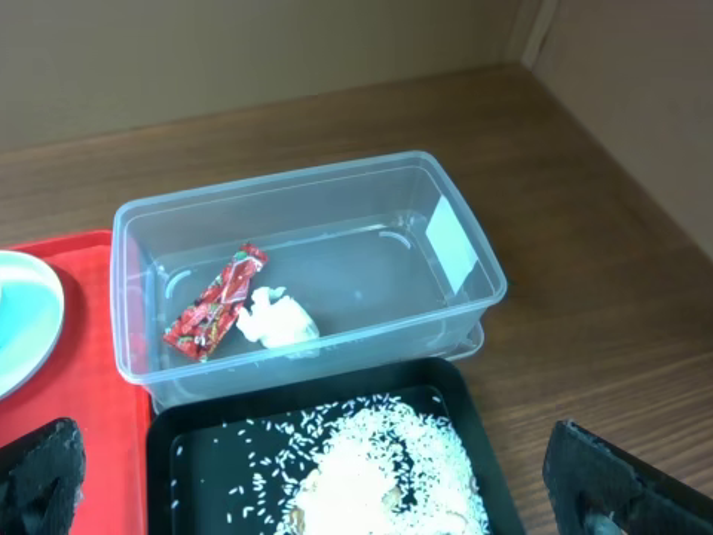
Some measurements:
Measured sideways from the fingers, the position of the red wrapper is 0.107 m to the left.
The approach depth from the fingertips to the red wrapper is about 0.324 m.
